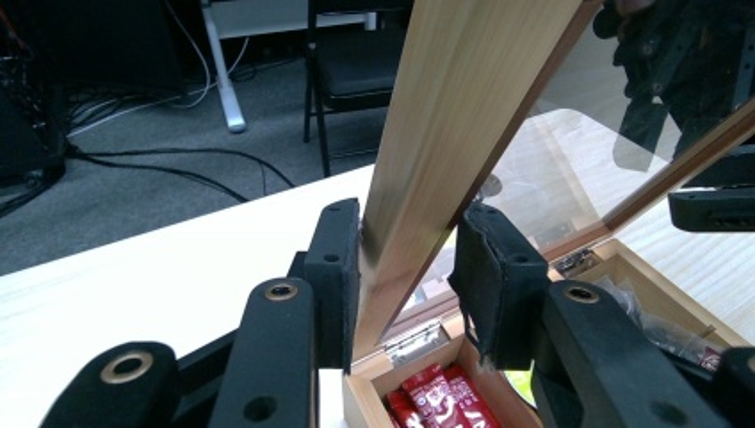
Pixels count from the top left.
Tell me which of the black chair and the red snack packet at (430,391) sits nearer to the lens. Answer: the red snack packet
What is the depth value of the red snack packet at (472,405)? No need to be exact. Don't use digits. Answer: twenty-three centimetres
